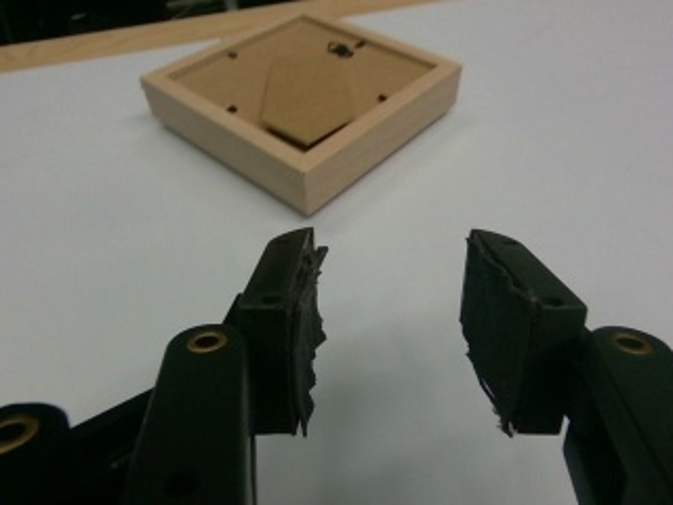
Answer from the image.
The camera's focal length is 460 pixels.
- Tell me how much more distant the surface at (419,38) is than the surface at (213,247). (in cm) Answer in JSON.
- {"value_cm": 13.1}
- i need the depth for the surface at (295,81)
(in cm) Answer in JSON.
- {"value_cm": 23.1}
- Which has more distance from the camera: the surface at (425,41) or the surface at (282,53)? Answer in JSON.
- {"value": "surface at (425,41)"}
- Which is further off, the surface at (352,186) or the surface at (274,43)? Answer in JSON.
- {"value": "surface at (274,43)"}
